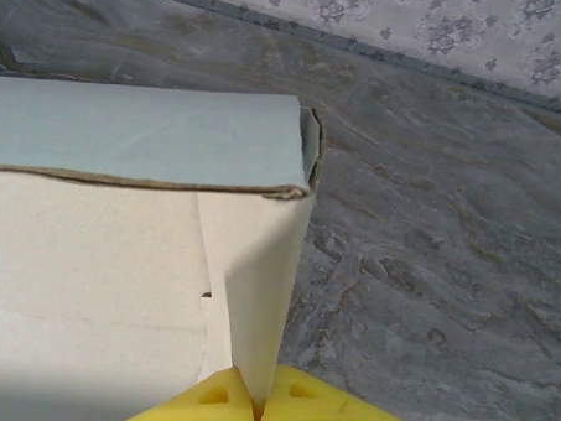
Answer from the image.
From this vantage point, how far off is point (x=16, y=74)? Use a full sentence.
Point (x=16, y=74) has a depth from the camera of 38 cm.
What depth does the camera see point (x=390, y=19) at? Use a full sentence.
In this image, the depth of point (x=390, y=19) is roughly 48 cm.
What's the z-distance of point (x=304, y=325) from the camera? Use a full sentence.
From where the picture was taken, point (x=304, y=325) is about 35 cm away.
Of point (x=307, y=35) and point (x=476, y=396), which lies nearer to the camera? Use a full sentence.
For point (x=307, y=35) versus point (x=476, y=396), closer to the camera is point (x=476, y=396).
